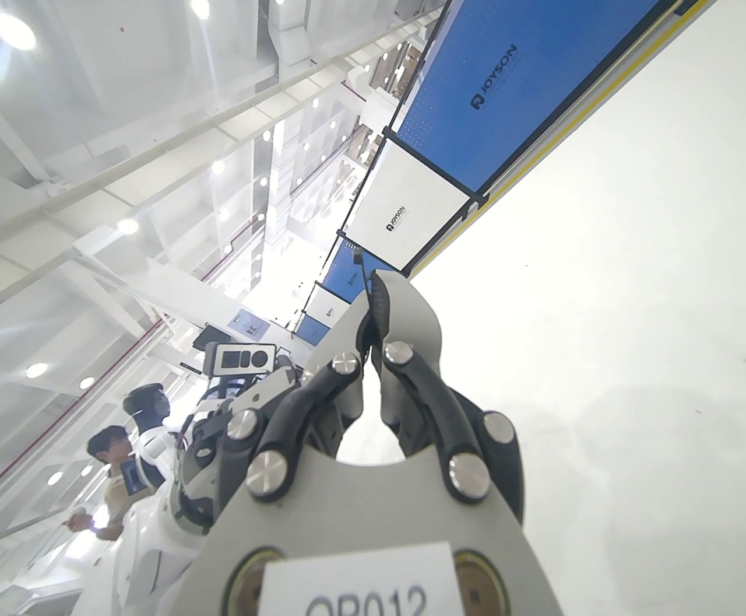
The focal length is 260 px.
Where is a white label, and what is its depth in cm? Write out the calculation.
Location: (412, 580)
Endpoints: (263, 579), (456, 579)
Size in pixels = 456 - 263 = 193 px
True size ~ 3.2 cm
Distance from the camera = focal length * true size / size in pixels = 260 * 3.2 / 193 = 4.3 cm
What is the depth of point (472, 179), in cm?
195.8
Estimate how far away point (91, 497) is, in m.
3.94
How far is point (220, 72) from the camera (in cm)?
338.3
